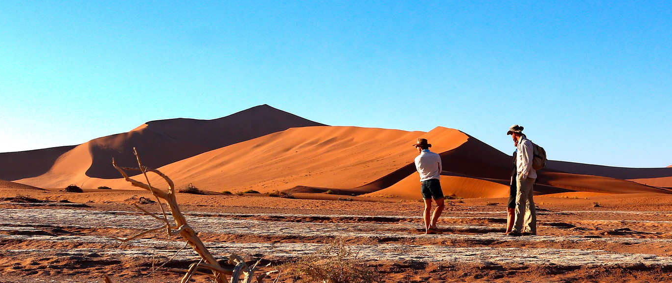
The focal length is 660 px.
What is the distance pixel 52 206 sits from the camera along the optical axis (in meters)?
20.3

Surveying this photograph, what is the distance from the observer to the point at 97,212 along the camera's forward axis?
1761 centimetres

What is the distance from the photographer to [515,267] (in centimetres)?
807

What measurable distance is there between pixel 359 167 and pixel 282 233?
111ft

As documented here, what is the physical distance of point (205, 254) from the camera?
2515 mm

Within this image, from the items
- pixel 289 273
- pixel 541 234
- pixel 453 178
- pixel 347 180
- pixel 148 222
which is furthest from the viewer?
pixel 347 180

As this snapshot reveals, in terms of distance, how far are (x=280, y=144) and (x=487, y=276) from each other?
57.2 m

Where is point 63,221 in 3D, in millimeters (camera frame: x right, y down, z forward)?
(-6022, 1774, 14516)

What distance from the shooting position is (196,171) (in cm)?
6322

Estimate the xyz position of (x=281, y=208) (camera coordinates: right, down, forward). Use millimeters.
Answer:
(-1687, 2098, 20444)

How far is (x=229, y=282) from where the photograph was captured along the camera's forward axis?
2737mm

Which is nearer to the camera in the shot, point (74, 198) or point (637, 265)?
point (637, 265)

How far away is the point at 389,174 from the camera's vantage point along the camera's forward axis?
41.5 meters

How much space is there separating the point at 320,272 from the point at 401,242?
15.2ft

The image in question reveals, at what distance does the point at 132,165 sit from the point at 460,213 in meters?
65.2

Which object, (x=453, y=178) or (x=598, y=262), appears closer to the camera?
(x=598, y=262)

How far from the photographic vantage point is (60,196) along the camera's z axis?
90.6ft

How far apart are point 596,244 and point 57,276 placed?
800cm

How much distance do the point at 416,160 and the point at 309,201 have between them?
46.5ft

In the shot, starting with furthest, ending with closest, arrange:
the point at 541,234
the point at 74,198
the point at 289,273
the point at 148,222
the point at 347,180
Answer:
1. the point at 347,180
2. the point at 74,198
3. the point at 148,222
4. the point at 541,234
5. the point at 289,273

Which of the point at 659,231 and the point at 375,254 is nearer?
the point at 375,254

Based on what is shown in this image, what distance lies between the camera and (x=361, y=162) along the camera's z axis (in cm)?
4849

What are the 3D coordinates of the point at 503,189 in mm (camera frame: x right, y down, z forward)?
(7568, 2190, 29804)
